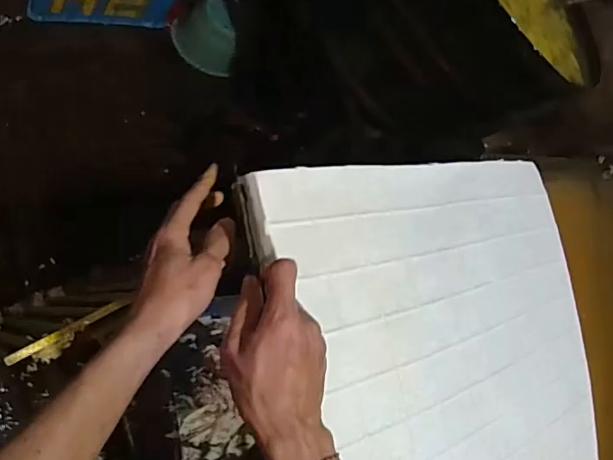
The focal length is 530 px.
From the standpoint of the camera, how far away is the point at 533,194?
2.362 feet

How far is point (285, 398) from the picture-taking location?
1.137ft

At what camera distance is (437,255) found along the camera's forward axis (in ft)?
1.841

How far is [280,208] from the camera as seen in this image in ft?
1.503

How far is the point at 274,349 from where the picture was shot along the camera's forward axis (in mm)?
354

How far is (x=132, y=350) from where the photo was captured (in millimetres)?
360

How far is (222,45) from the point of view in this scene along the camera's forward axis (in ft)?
5.467

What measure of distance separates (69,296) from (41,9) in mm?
886

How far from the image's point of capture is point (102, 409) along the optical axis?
328 mm

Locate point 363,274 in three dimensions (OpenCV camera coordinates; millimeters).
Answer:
(53, 40, 495)

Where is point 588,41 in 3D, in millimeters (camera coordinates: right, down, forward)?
(672, -469, 1079)

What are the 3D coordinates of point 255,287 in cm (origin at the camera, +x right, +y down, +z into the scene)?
(-3.8, 4.3, 39.9)

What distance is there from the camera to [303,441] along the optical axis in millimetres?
334

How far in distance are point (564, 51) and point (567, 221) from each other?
415 mm
